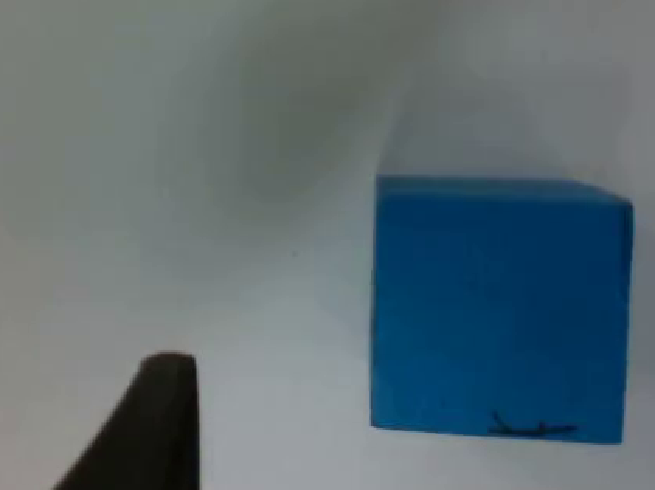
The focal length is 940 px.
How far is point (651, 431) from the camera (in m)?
0.233
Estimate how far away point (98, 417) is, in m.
0.249
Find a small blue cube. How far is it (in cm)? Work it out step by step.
Location: (503, 275)
Edge pixels: (375, 303), (628, 314)
Size in pixels = √((628 − 375)² + (314 − 303)²) = 253 px
Physical size ≈ 4.9 cm
Depth = focal length × physical size ÷ size in pixels = 940 × 4.9 ÷ 253 = 18.2 cm
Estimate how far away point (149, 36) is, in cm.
24.3
